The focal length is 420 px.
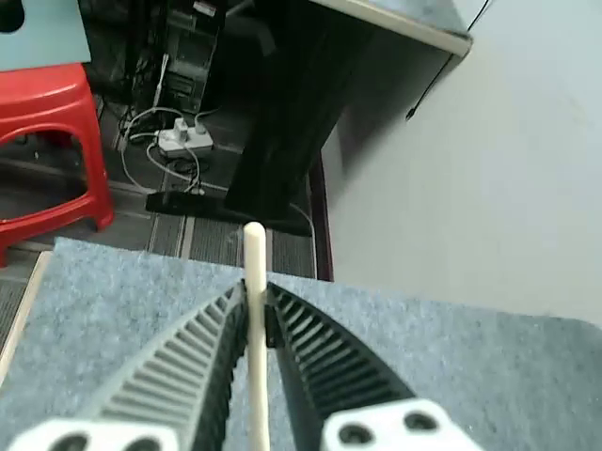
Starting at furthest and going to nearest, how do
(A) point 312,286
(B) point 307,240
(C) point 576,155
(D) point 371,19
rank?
(B) point 307,240, (D) point 371,19, (C) point 576,155, (A) point 312,286

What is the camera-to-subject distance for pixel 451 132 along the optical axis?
820 millimetres

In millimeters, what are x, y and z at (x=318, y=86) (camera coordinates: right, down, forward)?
(41, -310, 934)

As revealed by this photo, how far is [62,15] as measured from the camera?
81.8 centimetres

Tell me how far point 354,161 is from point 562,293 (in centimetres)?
73.4

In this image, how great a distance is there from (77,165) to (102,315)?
3.325 ft

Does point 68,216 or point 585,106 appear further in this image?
point 68,216

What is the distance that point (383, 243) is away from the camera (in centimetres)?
96.1

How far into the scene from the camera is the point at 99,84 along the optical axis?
131.7cm

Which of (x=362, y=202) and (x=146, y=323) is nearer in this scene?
(x=146, y=323)

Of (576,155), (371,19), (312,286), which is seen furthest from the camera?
(371,19)

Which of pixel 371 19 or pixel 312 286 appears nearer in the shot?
pixel 312 286

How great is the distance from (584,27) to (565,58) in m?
0.045

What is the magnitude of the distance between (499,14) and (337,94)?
1.109ft

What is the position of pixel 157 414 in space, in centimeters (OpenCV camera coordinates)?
(-2.6, 3.5, 7.9)

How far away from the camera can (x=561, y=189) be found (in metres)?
0.574

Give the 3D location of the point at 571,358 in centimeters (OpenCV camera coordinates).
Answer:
(26.9, 13.0, 42.2)

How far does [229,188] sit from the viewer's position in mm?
1213

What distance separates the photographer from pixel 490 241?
0.668 meters

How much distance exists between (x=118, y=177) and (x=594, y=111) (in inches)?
42.74

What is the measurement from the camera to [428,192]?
2.783ft

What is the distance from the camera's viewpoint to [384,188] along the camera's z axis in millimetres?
1012

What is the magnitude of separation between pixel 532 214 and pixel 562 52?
9.59 inches
